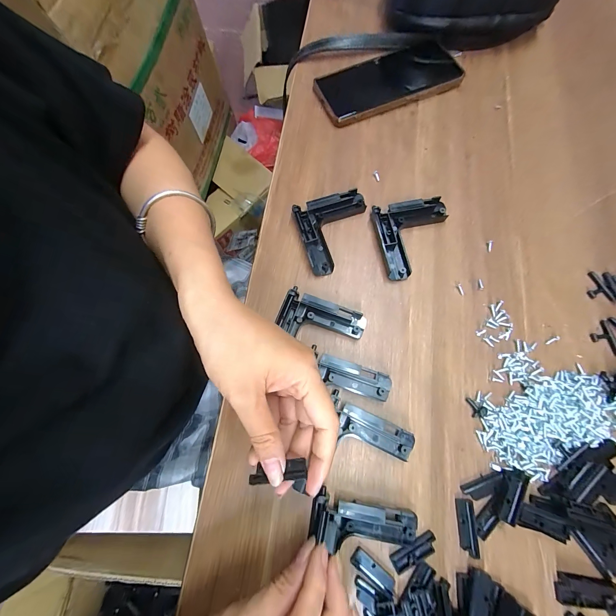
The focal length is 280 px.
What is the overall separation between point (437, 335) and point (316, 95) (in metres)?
0.31

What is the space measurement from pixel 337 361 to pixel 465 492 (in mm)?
137

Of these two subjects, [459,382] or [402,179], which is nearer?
[459,382]

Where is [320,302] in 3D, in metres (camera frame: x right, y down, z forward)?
(0.011, -0.005, 0.251)

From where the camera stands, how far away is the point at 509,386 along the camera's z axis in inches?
9.33

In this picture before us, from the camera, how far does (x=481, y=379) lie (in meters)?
0.24

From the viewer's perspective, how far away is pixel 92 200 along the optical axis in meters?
0.19

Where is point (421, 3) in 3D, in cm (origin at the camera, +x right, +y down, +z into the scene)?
(12.5, -33.7, 31.3)

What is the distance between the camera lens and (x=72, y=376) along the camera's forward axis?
0.17 m

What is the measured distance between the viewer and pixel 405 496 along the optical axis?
0.710 feet

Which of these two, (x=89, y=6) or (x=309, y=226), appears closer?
(x=309, y=226)

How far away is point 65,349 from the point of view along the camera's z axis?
0.16m

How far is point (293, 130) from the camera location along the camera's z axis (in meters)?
0.33

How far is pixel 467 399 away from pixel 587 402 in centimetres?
9.1

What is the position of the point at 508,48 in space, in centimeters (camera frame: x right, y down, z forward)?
(25.3, -32.6, 35.6)

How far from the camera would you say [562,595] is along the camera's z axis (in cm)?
19.5

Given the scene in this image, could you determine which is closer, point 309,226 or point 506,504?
point 506,504

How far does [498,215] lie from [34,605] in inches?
36.03

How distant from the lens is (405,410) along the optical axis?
0.776ft

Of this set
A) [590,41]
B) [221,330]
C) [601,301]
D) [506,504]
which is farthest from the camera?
[590,41]

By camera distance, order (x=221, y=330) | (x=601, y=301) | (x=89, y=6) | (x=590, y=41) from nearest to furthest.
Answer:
(x=221, y=330) → (x=601, y=301) → (x=590, y=41) → (x=89, y=6)

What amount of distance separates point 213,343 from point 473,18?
45.1cm

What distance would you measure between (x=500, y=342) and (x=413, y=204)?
15.0 centimetres
